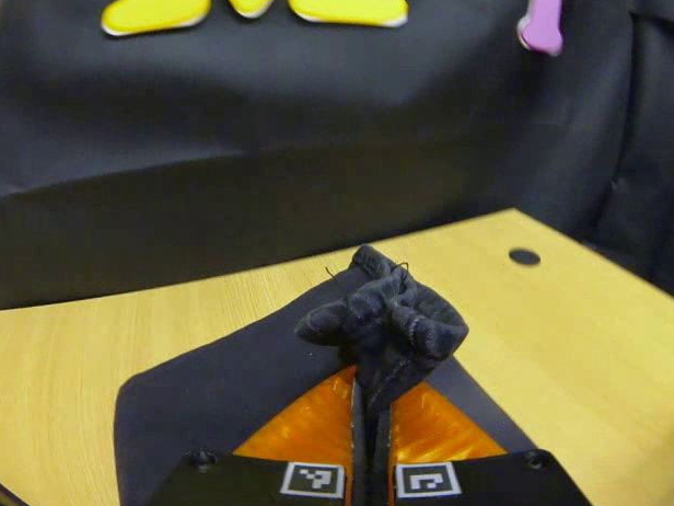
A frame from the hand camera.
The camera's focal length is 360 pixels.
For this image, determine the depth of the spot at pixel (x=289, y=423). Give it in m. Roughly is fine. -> around 0.10 m
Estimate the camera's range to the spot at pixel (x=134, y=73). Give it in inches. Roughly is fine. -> around 11 in
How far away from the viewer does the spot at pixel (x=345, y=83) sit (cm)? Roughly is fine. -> around 37 cm
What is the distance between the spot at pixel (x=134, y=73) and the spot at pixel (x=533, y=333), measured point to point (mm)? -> around 545 mm
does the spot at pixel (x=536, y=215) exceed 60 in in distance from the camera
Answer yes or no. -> no
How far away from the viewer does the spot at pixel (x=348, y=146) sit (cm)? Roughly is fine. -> around 42 cm
